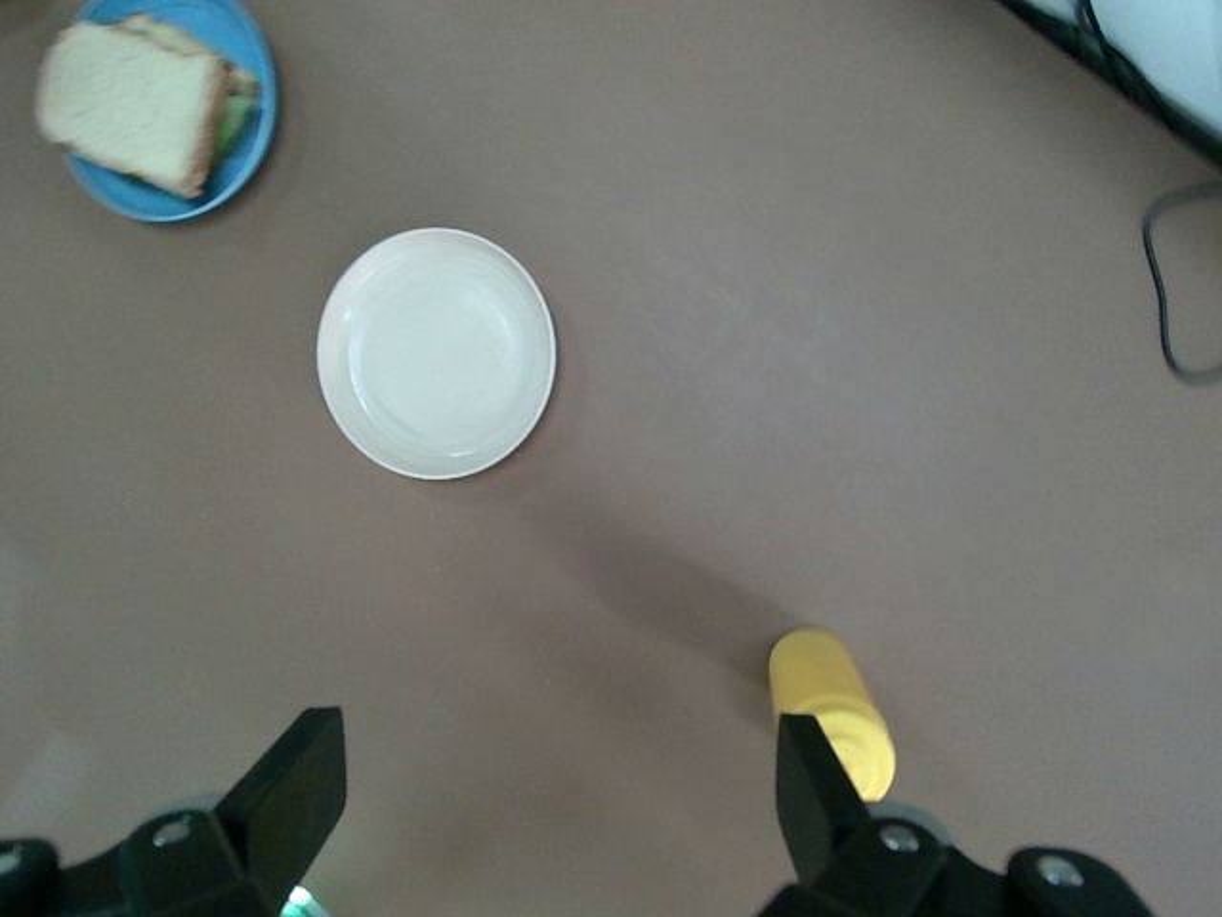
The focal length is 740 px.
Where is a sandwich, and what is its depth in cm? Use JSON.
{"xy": [123, 104], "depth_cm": 58.9}
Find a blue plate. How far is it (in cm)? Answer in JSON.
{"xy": [182, 207], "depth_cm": 62.4}
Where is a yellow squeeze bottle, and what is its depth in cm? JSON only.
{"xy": [831, 705], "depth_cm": 42.6}
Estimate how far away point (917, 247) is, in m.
0.552
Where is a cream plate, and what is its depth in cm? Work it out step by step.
Location: (438, 352)
Edges: (437, 228), (437, 480)
Size in pixels = 480 - 228 = 252 px
Physical size ≈ 20.1 cm
Depth = focal length * physical size / size in pixels = 740 * 20.1 / 252 = 59.0 cm
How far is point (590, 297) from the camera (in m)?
0.590
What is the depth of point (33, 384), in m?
0.671
